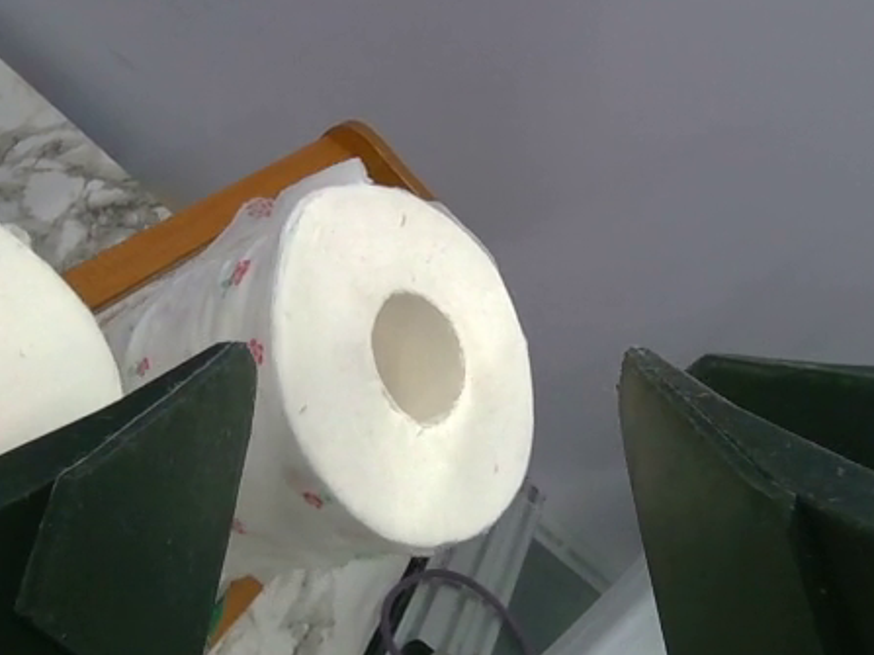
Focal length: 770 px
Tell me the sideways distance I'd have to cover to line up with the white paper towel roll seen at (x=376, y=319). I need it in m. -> 0.019 m left
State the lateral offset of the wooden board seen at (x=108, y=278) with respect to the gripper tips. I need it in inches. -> 5.3 in left
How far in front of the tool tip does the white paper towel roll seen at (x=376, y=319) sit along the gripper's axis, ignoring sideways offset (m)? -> roughly 0.054 m
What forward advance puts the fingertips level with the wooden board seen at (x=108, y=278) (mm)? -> roughly 112 mm
